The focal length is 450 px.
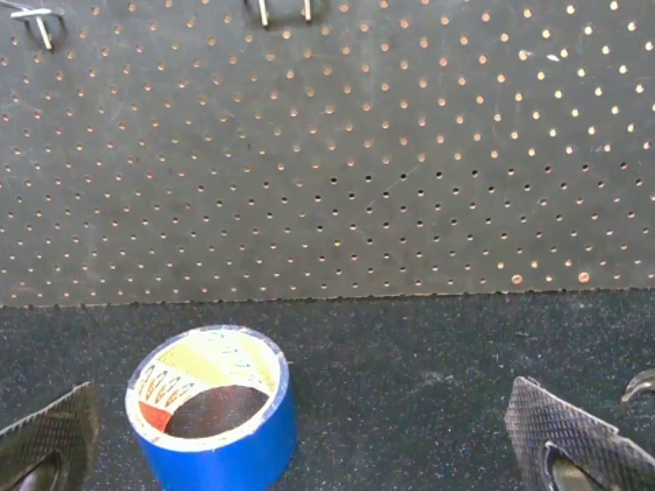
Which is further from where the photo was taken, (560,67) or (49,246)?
(49,246)

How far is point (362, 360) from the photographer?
31.5 centimetres

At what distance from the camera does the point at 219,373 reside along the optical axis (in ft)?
0.936

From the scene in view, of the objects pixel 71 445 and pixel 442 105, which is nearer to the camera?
pixel 71 445

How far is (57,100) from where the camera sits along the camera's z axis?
1.047 ft

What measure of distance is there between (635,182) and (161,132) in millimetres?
342

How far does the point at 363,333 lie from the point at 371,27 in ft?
0.697

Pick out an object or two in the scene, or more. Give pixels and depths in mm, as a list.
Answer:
- tape roll [210,401]: 289 mm

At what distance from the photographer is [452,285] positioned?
366 millimetres

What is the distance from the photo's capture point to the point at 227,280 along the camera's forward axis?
376 mm

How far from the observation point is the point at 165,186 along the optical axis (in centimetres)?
34.3

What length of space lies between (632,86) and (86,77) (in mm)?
370

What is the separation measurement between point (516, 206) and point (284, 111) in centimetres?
18.3

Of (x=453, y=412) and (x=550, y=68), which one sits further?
(x=550, y=68)

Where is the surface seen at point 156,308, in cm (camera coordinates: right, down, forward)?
(-15.1, 5.6, 38.5)

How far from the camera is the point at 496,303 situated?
0.359m

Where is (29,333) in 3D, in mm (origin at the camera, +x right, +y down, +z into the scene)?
(-255, 75, 366)

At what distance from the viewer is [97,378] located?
1.032 feet
